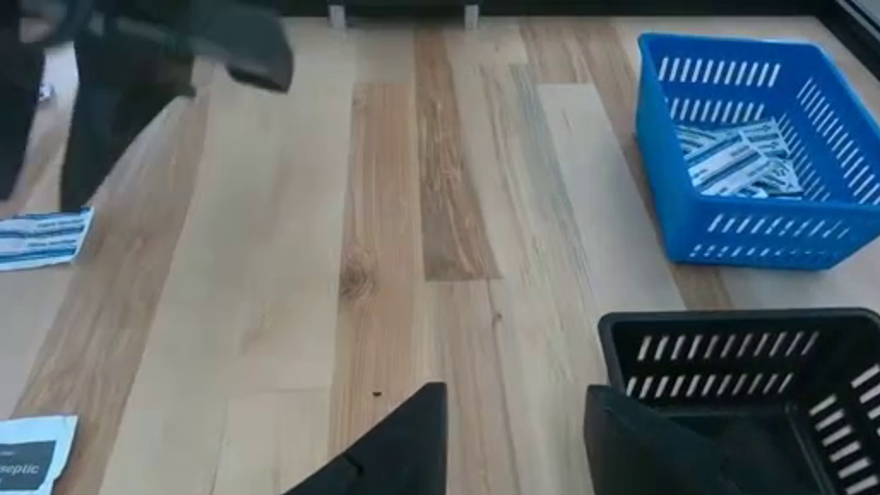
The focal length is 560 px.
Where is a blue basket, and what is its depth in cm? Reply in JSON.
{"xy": [721, 83], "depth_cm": 34.8}
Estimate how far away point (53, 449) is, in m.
0.223
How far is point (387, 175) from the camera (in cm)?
33.4
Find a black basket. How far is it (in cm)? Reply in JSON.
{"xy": [796, 382], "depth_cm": 23.6}
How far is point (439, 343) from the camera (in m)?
0.262
